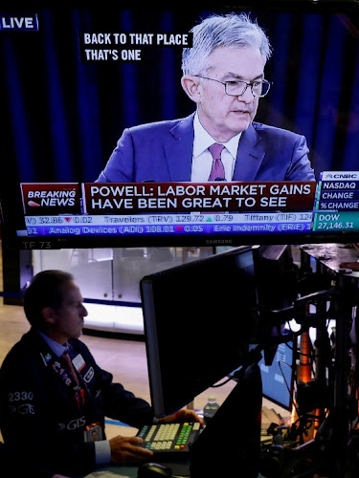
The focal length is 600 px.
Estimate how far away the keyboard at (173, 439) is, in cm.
242.2
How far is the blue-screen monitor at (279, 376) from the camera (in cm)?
254.5
